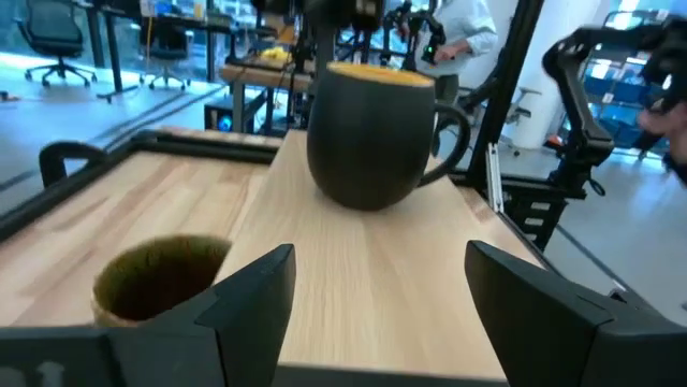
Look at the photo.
[request] What's the range from the camera to the dark mug seen at column 369, row 135?
[a] 182 millimeters
[b] 124 millimeters
[c] 266 millimeters
[reply] [c] 266 millimeters
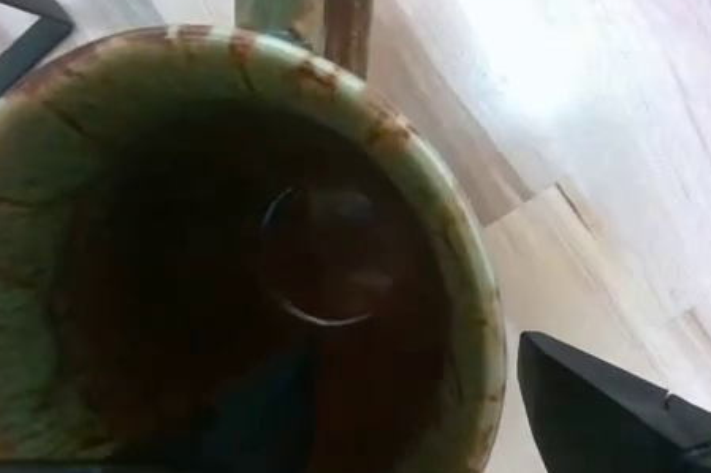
[request] What's the range from the camera to the olive-brown mug seen at column 203, row 260?
[a] 55 millimeters
[b] 159 millimeters
[c] 78 millimeters
[d] 111 millimeters
[reply] [b] 159 millimeters
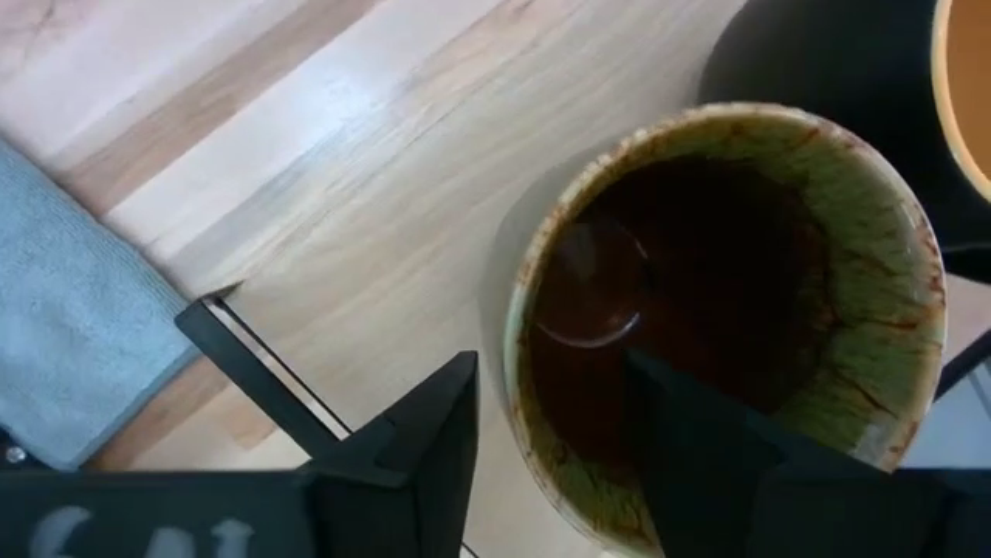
[request] What's the range from the camera to the grey cloth seen at column 78, row 310?
[a] 189 millimeters
[b] 303 millimeters
[reply] [b] 303 millimeters
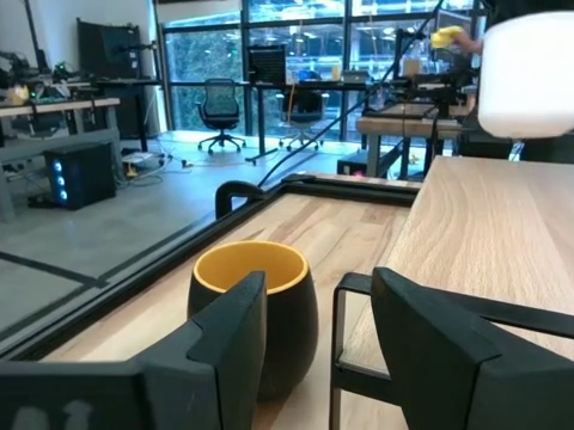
[request] What's the range from the camera to the white mug seen at column 535, row 68?
[a] 551 millimeters
[b] 949 millimeters
[c] 320 millimeters
[reply] [c] 320 millimeters
